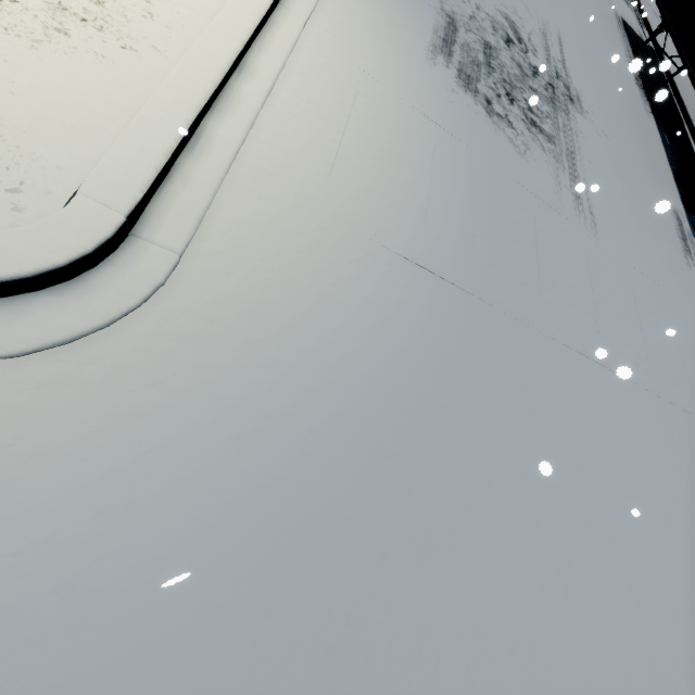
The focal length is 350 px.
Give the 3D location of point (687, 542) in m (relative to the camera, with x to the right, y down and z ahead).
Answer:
(4.84, 2.77, 4.95)

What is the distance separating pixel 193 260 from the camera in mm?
3014

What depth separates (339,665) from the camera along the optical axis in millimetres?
2498

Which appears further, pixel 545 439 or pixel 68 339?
pixel 545 439

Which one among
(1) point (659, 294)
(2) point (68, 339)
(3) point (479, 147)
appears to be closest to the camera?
(2) point (68, 339)

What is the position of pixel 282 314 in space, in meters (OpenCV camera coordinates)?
(-0.60, -0.31, 3.23)

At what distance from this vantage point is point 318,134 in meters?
4.25

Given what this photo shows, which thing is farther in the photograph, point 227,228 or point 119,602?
point 227,228

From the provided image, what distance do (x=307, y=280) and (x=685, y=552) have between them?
635 cm

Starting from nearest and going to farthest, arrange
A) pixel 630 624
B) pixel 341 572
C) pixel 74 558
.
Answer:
pixel 74 558 < pixel 341 572 < pixel 630 624

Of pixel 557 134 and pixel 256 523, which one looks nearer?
pixel 256 523

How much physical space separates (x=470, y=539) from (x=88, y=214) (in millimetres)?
4199

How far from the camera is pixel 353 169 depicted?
434cm

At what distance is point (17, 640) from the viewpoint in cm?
185

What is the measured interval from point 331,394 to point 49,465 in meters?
2.01

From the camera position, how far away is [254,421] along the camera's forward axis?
9.17 ft

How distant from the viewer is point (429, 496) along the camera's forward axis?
10.8ft

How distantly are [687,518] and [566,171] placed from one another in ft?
22.2

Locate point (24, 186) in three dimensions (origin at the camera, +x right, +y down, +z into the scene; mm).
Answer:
(-2193, -1095, 2359)

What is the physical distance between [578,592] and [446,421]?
91.1 inches

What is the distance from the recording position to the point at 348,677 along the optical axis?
8.20ft

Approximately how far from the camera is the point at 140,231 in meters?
2.81

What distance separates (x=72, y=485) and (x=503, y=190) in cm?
676
